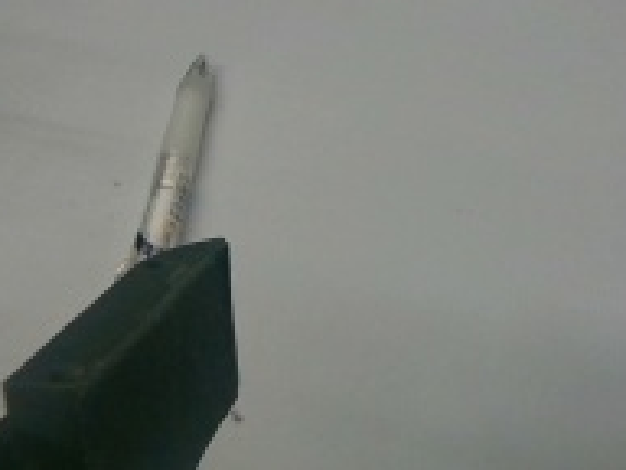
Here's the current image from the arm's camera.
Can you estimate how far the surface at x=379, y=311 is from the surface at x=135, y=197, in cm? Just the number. 9.3
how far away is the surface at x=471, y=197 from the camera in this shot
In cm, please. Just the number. 20.7
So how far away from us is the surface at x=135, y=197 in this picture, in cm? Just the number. 23.7
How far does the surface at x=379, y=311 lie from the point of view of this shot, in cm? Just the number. 18.9
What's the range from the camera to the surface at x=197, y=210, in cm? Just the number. 22.7
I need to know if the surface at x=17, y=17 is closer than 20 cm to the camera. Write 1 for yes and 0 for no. 0
